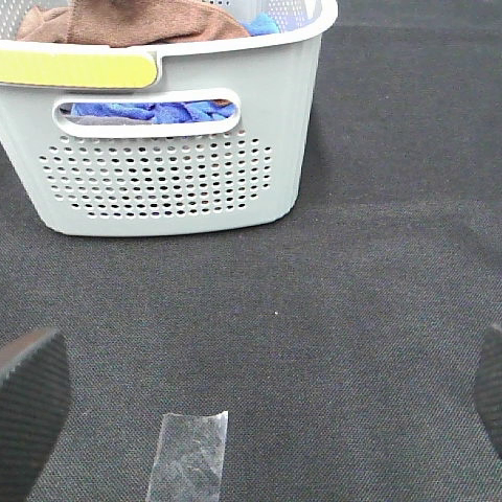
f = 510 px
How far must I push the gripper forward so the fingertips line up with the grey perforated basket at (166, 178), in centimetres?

28.8 centimetres

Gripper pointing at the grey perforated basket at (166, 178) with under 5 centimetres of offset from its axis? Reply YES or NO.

NO

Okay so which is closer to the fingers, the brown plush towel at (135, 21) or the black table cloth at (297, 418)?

the black table cloth

